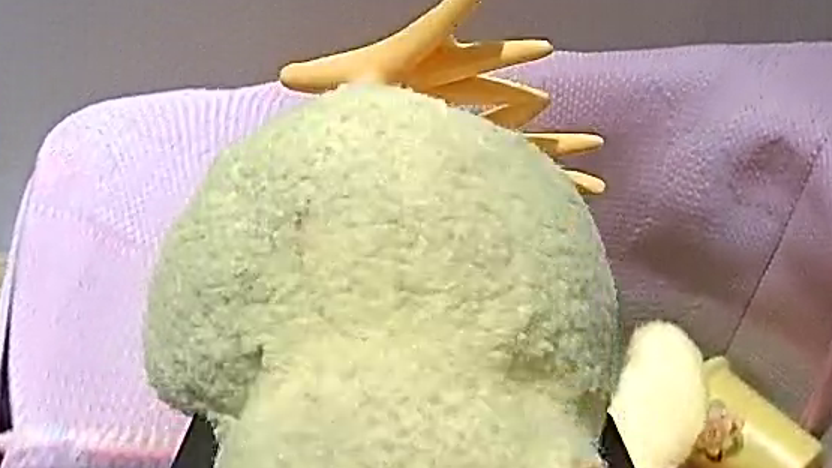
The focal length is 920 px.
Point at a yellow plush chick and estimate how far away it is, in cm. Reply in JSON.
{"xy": [380, 294], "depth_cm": 9.5}
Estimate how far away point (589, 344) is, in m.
0.100
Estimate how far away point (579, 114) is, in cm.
29.4
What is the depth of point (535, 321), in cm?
9.7
